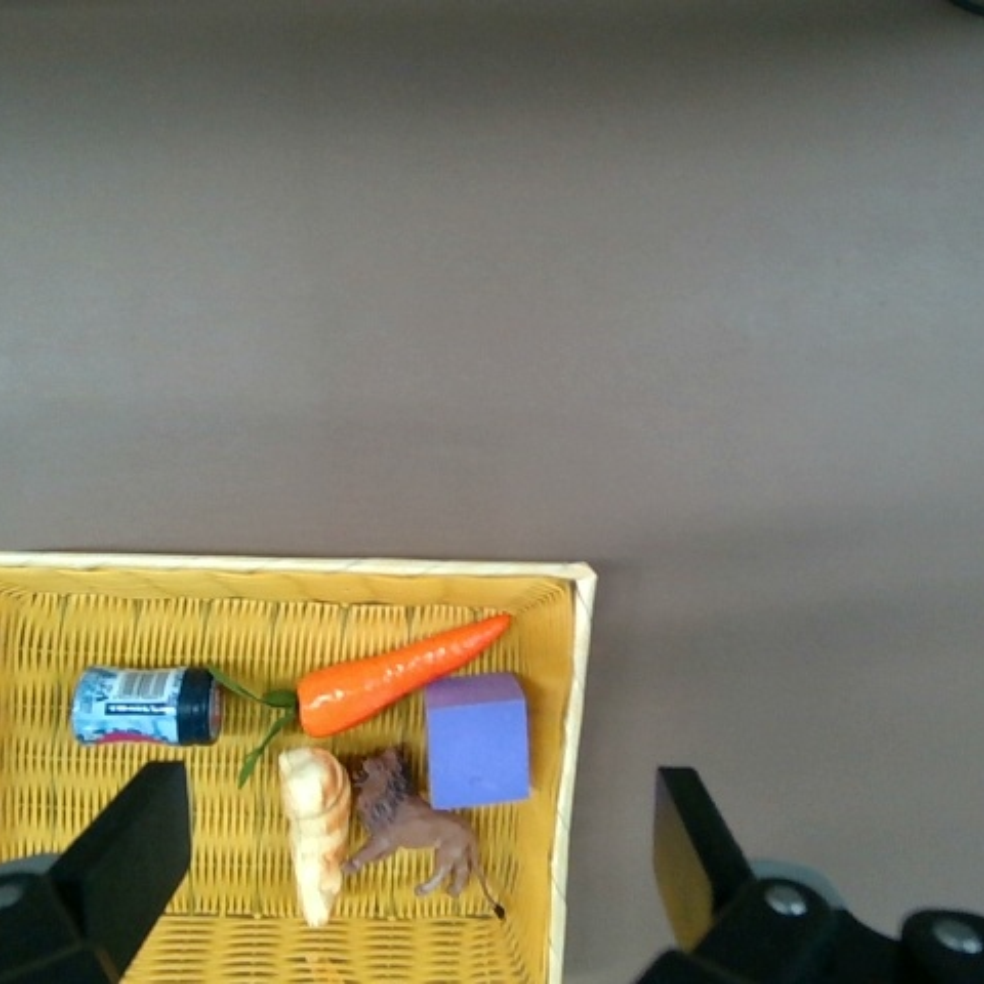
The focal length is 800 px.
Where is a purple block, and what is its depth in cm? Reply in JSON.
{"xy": [474, 712], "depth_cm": 47.0}
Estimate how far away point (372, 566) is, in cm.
45.4
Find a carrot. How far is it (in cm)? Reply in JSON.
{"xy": [335, 698], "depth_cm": 48.9}
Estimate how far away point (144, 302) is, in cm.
49.8
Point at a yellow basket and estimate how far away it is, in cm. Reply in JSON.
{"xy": [1, 630], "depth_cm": 49.1}
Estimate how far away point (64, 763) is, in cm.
51.3
